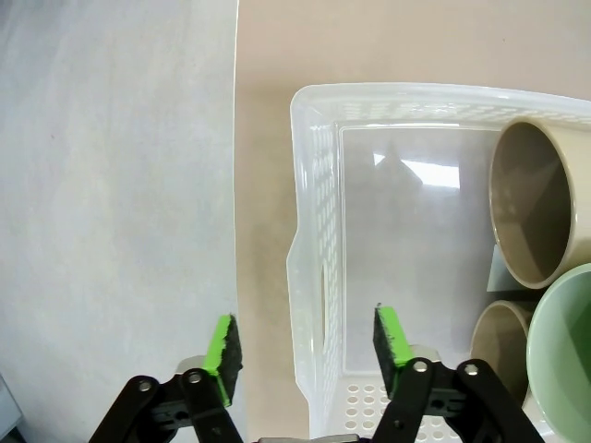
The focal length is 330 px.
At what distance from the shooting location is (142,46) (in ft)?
3.265

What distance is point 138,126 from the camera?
3.553 feet

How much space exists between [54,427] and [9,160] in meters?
2.337

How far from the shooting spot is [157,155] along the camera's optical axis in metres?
1.100

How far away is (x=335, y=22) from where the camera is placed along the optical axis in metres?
0.175

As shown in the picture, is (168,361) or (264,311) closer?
(264,311)

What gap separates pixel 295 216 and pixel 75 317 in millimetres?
1721

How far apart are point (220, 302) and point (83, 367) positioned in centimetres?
113.1

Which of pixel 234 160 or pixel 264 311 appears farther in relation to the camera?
pixel 264 311

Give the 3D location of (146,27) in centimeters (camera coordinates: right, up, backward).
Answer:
(-53.6, 71.7, -97.2)

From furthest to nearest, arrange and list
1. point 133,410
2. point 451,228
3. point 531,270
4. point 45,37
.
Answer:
point 45,37 > point 451,228 > point 531,270 > point 133,410

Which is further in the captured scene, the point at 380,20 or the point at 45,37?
the point at 45,37

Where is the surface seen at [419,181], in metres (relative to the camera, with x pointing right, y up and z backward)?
(0.076, 0.027, -0.193)

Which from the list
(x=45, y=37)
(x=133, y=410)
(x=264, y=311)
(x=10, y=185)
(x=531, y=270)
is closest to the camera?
(x=133, y=410)

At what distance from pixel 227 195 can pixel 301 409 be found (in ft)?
2.956

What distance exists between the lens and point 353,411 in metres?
0.204

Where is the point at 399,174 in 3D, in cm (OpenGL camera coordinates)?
(6.3, 3.1, -19.5)

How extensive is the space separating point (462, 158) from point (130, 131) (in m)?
1.190

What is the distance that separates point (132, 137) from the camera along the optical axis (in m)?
1.098

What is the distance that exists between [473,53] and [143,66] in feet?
3.835

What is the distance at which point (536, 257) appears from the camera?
153 mm

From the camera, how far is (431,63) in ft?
0.562

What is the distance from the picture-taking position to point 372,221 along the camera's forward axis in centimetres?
20.6
